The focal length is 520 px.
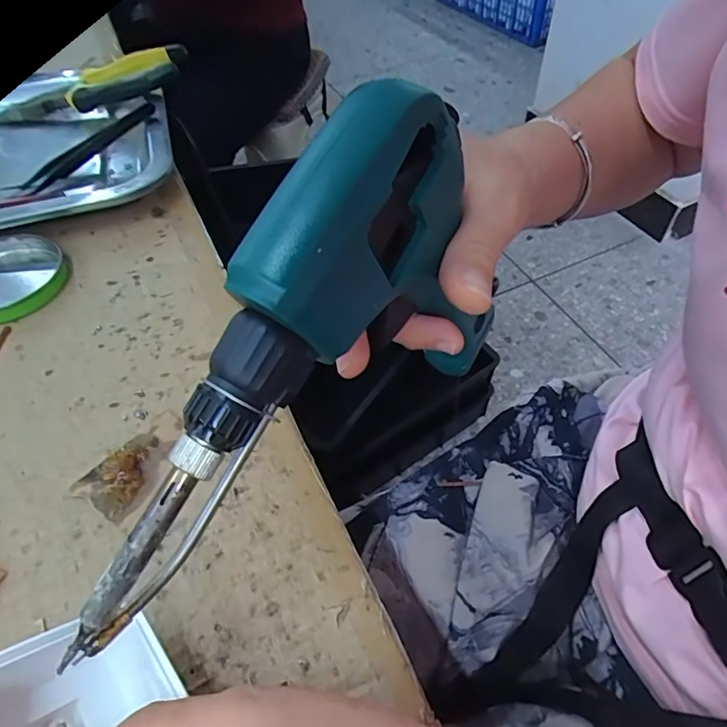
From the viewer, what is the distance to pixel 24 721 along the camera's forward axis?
14.4 cm

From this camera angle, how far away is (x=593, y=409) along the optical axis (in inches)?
15.75

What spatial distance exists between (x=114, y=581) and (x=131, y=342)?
15.8 centimetres

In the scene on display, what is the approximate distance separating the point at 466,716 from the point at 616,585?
0.166 metres

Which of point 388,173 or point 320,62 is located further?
point 320,62

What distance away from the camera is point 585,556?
1.070 ft

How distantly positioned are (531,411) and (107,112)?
42.2 centimetres

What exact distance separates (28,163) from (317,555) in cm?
43.8

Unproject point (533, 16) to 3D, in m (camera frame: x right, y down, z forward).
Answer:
(0.785, -1.606, 2.401)

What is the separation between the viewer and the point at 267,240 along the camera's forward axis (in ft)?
0.446

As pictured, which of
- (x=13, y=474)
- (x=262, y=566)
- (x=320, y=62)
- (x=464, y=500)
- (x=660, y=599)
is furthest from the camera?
(x=320, y=62)

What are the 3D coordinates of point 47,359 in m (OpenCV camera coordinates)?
(-0.159, -0.002, 0.261)

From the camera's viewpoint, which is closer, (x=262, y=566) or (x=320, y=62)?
(x=262, y=566)

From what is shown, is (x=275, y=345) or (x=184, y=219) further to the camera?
(x=184, y=219)

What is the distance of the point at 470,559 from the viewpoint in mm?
354

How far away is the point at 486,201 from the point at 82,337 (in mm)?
211

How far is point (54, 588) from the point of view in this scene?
19.2 cm

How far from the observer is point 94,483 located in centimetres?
21.4

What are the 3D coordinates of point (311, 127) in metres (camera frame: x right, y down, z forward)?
(-0.126, -0.568, 1.252)

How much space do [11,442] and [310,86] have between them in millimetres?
1182

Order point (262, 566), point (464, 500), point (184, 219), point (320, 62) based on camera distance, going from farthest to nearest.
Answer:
point (320, 62) > point (464, 500) > point (184, 219) > point (262, 566)

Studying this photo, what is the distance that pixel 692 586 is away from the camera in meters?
0.258

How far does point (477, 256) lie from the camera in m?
0.184
